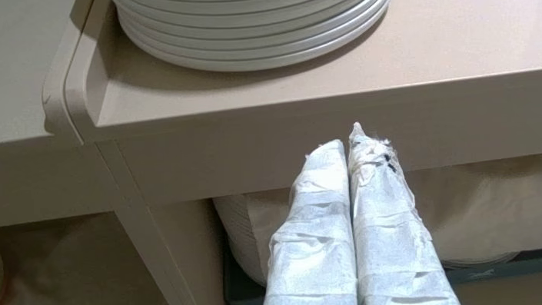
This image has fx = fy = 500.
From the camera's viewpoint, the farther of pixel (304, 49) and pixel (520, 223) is pixel (520, 223).
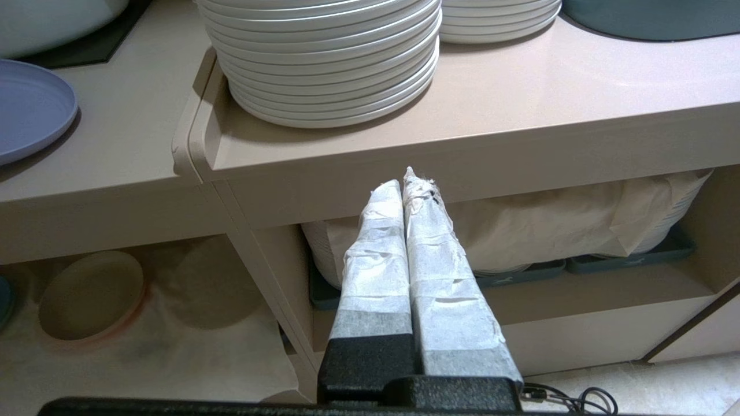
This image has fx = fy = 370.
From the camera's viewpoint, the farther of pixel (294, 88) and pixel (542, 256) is pixel (542, 256).
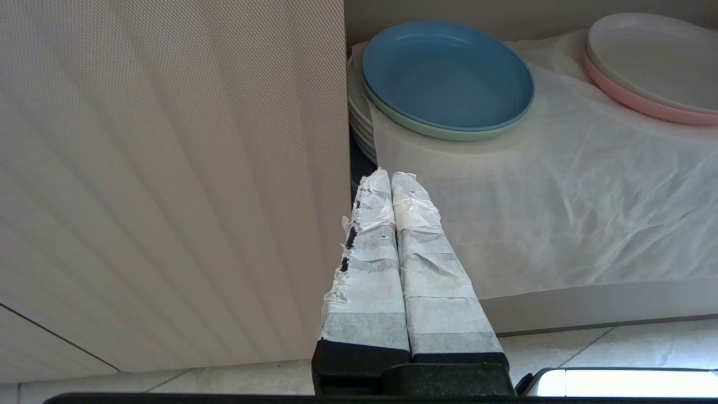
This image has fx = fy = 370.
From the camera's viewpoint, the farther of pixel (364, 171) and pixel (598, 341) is pixel (598, 341).
